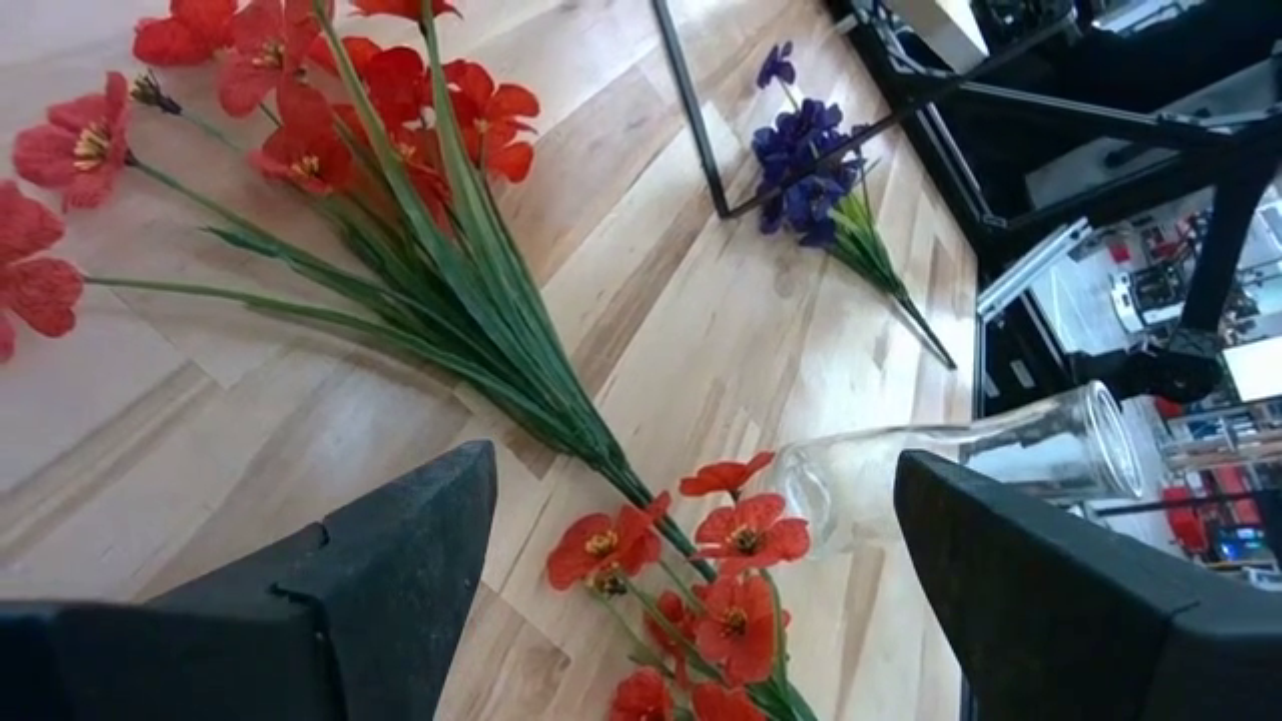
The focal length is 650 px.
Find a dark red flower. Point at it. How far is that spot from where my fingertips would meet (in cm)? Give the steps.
Where the fingertips would meet: pixel (706, 479), depth: about 11.0 cm
Dark red flower: pixel (73, 151), depth: about 15.5 cm
Forward = object depth - fingertip depth = 15.5 - 11.0 = 4.5 cm
Right of the fingertips: about -14.9 cm
Down from the fingertips: about -7.1 cm
Total distance = sqrt(forward^2 + right^2 + down^2) = sqrt(4.5^2 + (-14.9)^2 + (-7.1)^2) = 17.1 cm
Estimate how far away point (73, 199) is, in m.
0.151
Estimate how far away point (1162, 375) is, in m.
0.754
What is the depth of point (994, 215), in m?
0.749
